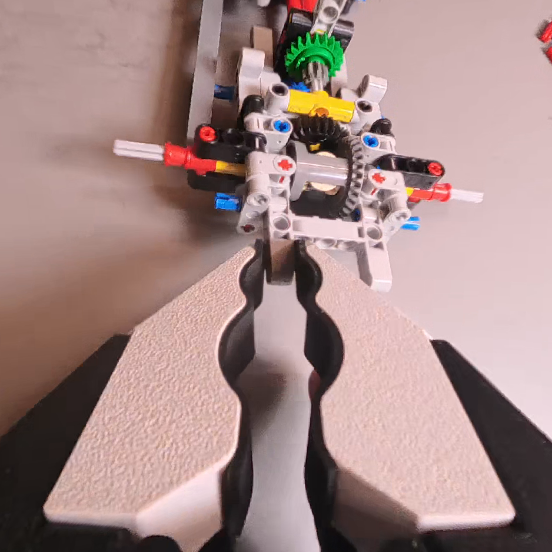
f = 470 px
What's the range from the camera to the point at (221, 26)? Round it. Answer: Roughly 20cm from the viewpoint.
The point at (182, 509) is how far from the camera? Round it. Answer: Its depth is about 7cm.
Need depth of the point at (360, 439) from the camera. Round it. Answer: It's about 7cm away.
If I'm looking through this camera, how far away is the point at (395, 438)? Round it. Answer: Roughly 7cm from the viewpoint.
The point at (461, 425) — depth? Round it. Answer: 8cm from the camera.
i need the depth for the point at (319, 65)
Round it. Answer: Roughly 17cm.
